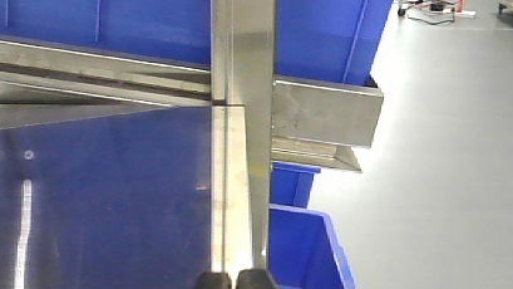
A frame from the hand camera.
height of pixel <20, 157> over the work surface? 0 mm.
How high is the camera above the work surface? 219 mm.
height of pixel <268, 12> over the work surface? 101 mm.
